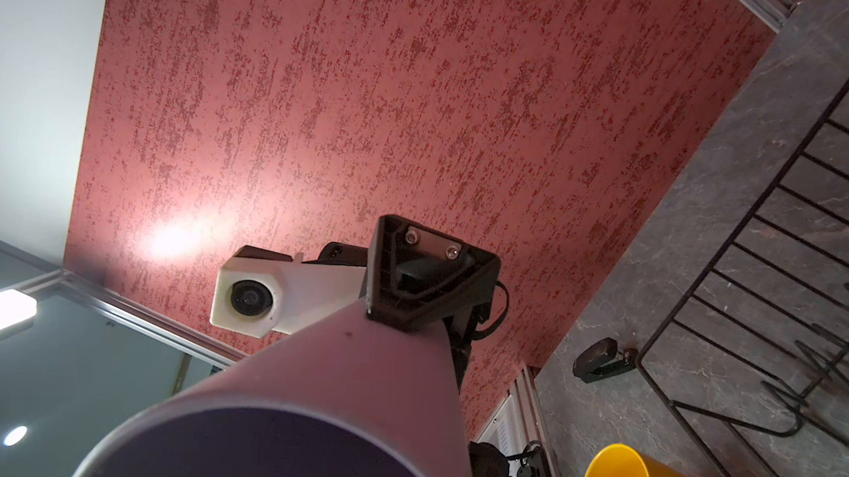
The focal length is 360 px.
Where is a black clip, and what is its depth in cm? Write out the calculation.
Location: (600, 362)
Edges: (572, 369), (634, 349)
Span in pixels = √((634 − 572)² + (369 − 349)²) = 65 px
Physical span ≈ 9.6 cm
Distance from the camera = focal length × physical span / span in pixels = 360 × 9.6 / 65 = 53.2 cm
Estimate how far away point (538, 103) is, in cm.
63.1
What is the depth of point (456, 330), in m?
0.207
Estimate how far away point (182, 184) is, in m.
0.672
